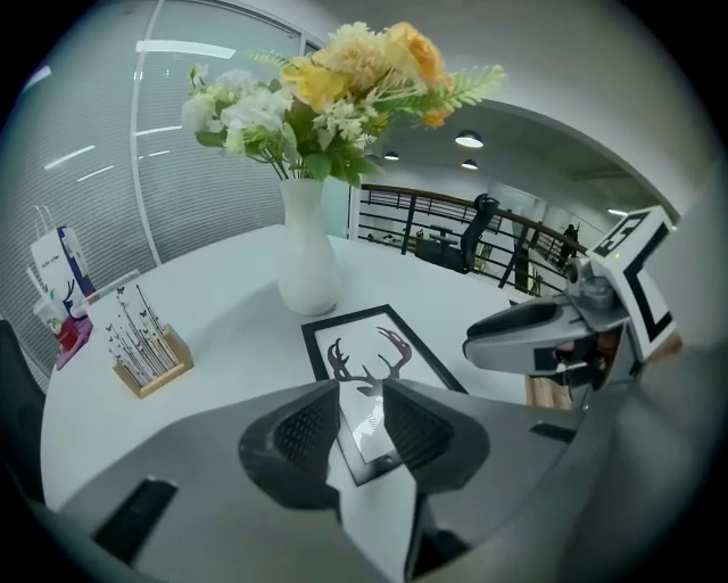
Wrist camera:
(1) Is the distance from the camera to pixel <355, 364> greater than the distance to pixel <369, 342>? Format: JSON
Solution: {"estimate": false}
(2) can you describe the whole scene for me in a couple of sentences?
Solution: a wide fisheye view shows a white table in an indoor space, with a vase of yellow, orange and white flowers, a framed antler picture and a small wooden holder full of thin sticks. dark gripper jaws are in the foreground, with another gripper off to the right. behind the table there are glass panels with blinds, a railing and some ceiling lights.
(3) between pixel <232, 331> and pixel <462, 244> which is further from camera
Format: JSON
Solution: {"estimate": "pixel <462, 244>"}
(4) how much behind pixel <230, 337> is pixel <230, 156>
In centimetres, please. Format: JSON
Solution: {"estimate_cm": 57.0}
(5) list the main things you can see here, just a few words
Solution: flowers, vase, framed antler picture, wooden holder with sticks, paper bag, grippers, table
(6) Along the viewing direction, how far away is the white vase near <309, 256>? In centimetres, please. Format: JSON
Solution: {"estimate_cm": 22.1}
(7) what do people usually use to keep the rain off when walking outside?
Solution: an umbrella or a raincoat
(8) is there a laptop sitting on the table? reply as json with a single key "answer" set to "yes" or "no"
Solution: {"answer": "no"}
